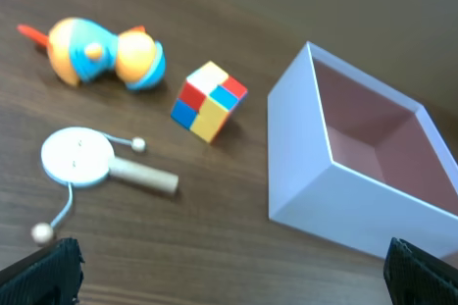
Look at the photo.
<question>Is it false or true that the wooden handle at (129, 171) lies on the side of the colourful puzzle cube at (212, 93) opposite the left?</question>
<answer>false</answer>
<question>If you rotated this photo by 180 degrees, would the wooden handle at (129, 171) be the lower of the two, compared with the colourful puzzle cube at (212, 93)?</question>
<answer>no</answer>
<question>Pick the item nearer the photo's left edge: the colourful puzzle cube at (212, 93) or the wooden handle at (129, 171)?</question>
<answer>the wooden handle</answer>
